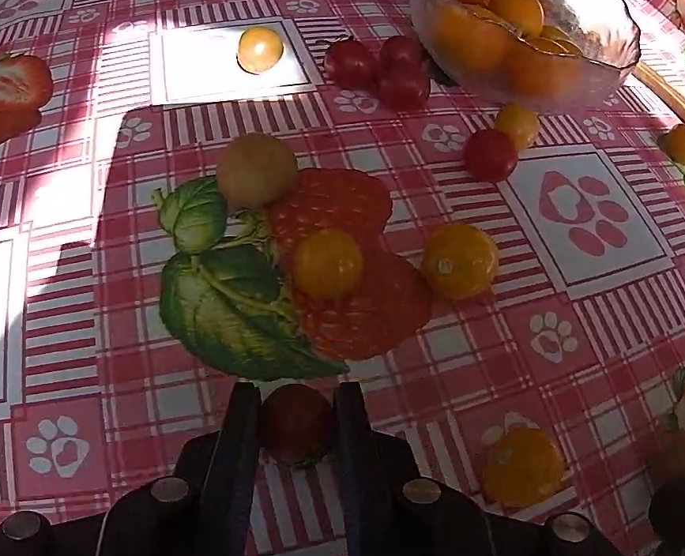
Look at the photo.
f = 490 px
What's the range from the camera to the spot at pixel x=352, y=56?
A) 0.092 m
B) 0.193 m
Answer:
B) 0.193 m
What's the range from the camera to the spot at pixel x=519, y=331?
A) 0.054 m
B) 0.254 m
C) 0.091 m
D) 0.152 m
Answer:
D) 0.152 m
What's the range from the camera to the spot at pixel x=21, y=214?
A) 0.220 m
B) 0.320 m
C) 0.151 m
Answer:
C) 0.151 m
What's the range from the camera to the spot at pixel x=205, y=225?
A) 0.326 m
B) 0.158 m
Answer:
B) 0.158 m
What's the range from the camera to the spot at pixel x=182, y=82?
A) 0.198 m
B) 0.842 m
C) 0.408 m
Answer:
A) 0.198 m
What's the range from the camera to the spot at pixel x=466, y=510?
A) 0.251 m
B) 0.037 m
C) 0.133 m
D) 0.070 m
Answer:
D) 0.070 m
